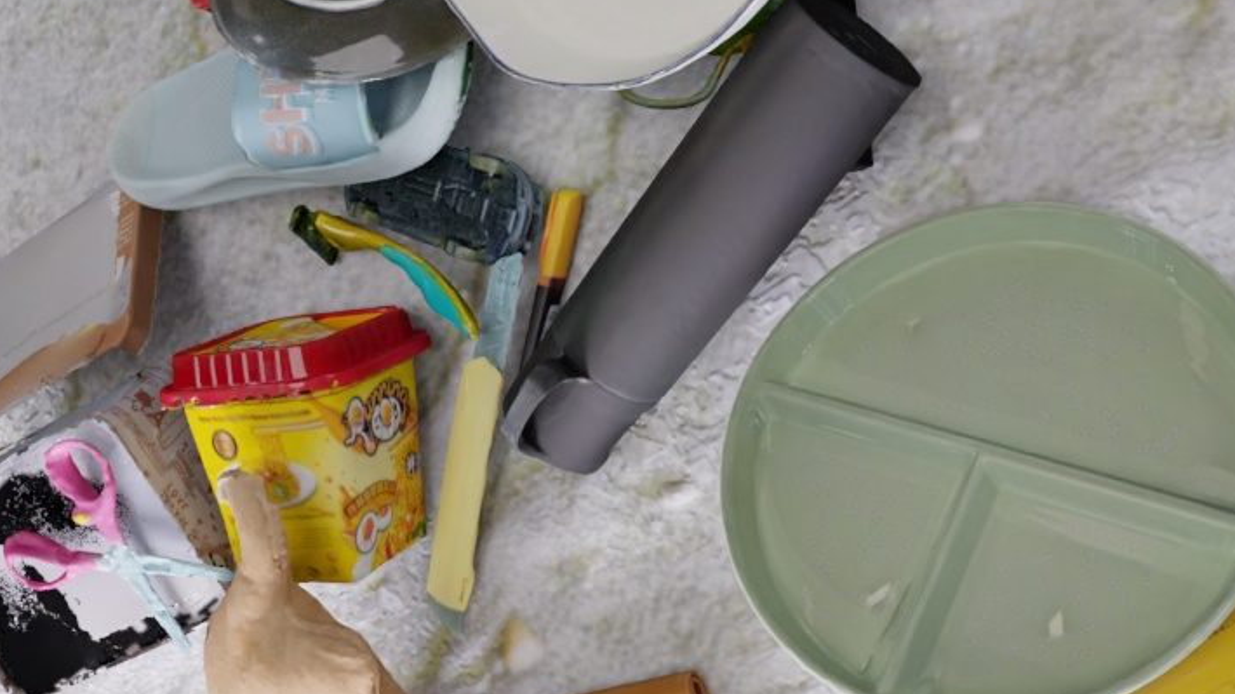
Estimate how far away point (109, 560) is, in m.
0.806
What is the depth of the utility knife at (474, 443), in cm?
80.5
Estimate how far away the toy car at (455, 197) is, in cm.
81.9
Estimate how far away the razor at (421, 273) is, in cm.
81.5
